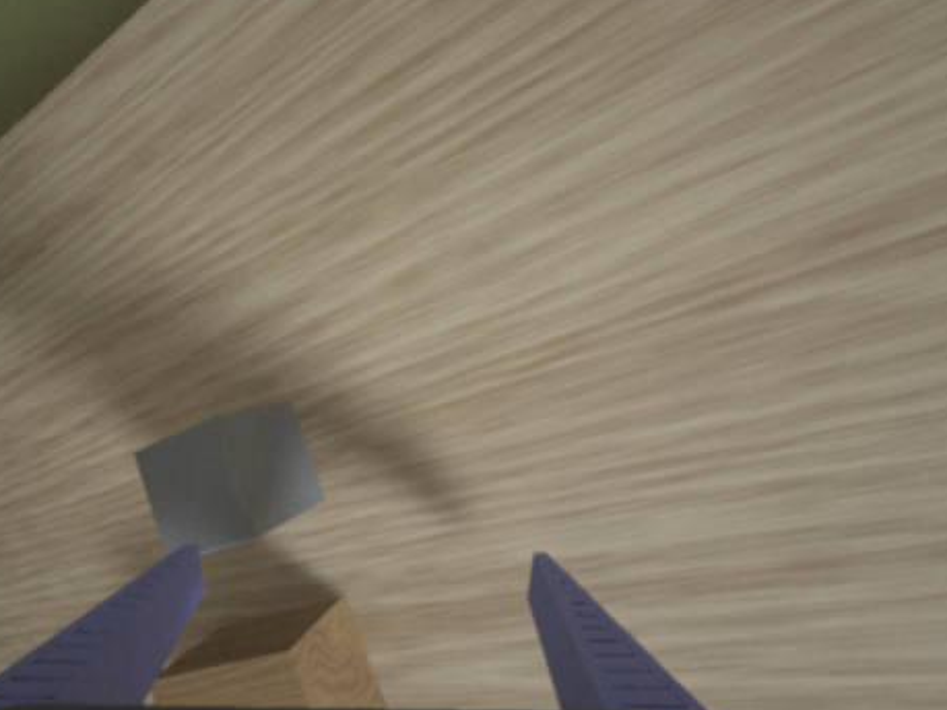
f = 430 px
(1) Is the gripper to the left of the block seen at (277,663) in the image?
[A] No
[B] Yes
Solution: [A] No
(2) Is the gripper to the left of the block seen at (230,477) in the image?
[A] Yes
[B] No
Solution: [B] No
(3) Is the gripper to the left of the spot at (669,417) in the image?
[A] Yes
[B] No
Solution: [A] Yes
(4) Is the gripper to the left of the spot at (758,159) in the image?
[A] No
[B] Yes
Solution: [B] Yes
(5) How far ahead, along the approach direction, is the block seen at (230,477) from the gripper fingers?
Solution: 1.7 cm
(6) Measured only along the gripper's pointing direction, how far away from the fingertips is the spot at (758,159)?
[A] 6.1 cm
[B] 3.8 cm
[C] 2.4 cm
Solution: [C] 2.4 cm
